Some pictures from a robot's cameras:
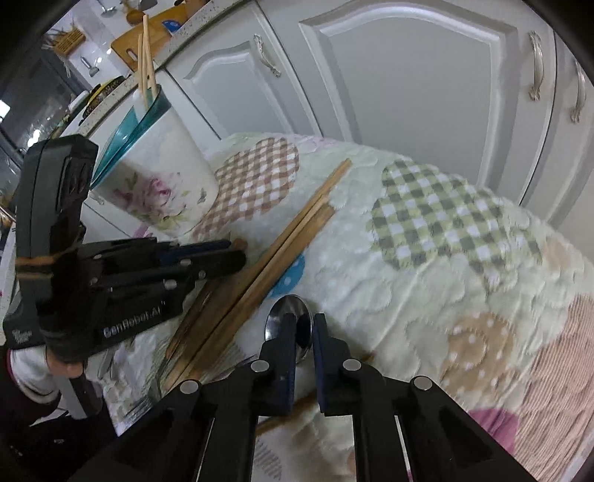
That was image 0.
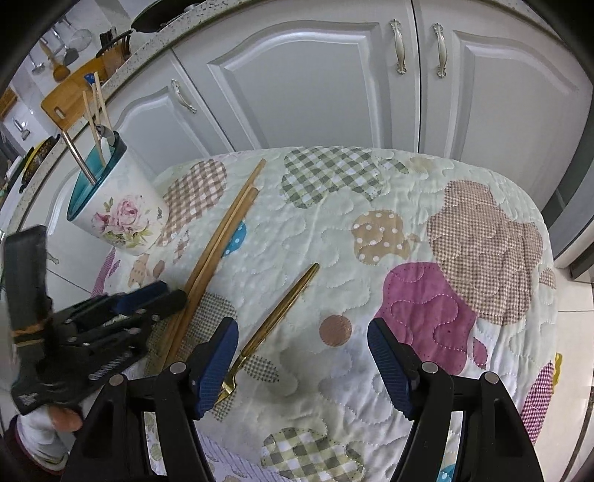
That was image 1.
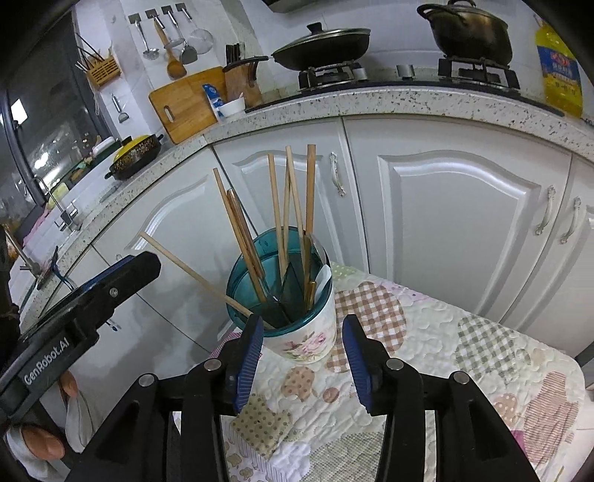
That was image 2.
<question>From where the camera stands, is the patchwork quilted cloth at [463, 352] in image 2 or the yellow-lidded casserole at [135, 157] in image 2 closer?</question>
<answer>Looks like the patchwork quilted cloth.</answer>
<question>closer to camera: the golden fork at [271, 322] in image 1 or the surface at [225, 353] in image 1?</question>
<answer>It looks like the surface at [225, 353] in image 1 is nearer.</answer>
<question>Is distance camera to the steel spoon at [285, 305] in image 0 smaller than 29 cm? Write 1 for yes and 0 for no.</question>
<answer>1</answer>
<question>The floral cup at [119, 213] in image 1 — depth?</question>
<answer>The depth is 19.3 cm.</answer>
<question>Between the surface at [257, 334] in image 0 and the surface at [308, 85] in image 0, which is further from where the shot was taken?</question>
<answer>The surface at [308, 85] in image 0 sits farther back.</answer>
